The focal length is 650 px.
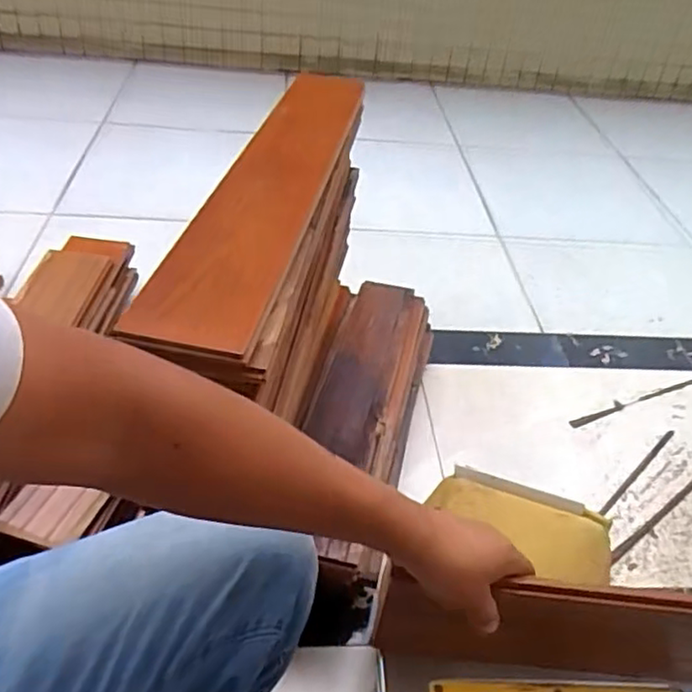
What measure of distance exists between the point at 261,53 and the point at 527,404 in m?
1.80

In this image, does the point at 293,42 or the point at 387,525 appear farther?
the point at 293,42

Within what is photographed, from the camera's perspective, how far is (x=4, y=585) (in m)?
0.48

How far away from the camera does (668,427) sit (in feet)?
4.04

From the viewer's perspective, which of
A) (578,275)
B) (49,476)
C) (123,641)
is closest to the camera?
(49,476)

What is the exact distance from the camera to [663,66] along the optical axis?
7.567 feet

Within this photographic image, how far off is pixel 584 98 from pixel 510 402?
1580mm

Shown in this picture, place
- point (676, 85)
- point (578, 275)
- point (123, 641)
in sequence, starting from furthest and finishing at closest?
point (676, 85)
point (578, 275)
point (123, 641)

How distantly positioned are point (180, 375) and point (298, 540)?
222 mm

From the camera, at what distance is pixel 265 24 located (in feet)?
7.64

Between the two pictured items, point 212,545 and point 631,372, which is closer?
point 212,545

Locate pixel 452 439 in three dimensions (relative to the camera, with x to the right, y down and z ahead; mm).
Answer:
(192, 170, 1184)

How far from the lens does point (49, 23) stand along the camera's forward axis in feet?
7.34

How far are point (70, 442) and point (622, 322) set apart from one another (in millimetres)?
1375

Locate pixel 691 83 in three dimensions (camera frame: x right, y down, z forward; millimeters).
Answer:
(1232, -935, 2328)

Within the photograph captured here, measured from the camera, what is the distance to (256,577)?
51.2cm

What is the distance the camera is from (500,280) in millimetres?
1596

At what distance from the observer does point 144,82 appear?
2173mm

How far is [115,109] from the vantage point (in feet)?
6.63

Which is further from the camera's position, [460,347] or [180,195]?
[180,195]

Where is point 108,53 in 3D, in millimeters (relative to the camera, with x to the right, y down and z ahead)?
(-889, -1096, 2446)

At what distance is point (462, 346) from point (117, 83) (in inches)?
59.43

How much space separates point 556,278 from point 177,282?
1.15 meters
